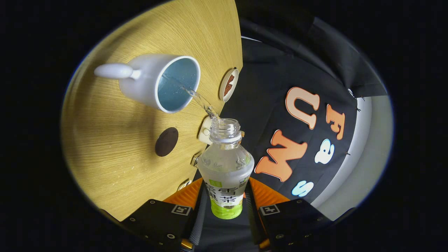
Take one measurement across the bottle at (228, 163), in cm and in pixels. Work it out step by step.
Actual span ≈ 5.5 cm
Edges: (197, 160), (253, 167)
Span in pixels = sqrt((253 - 197)^2 + (167 - 160)^2) = 56 px
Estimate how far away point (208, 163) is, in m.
0.10
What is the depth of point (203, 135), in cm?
49.2
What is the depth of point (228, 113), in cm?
77.3
